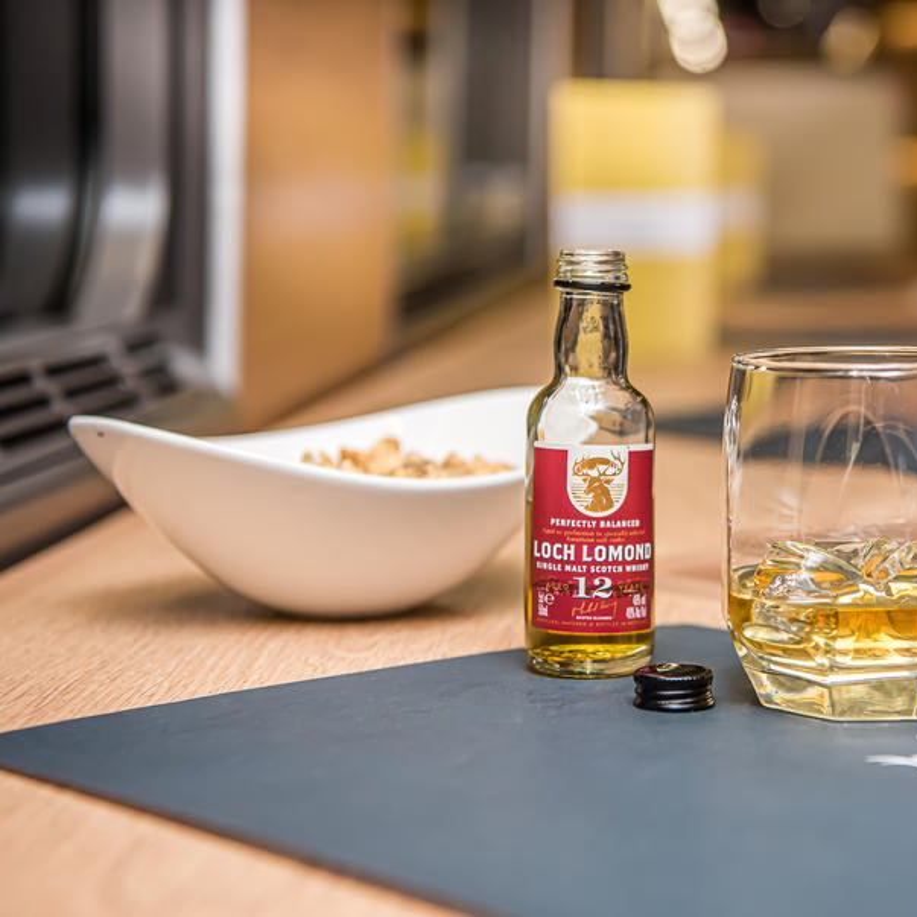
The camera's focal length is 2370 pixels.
Query: What is the true 3D distance from the white ceramic bowl @ column 324, row 507 to the black screw cap @ column 674, row 688?
Result: Approx. 0.123 meters.
Query: Along the viewing direction, how far away is the miniature whisky bottle @ column 589, row 487?
Result: Approx. 0.631 meters.
Query: What is the distance between the camera and the spot at column 821, row 692?
Result: Approx. 0.596 meters.
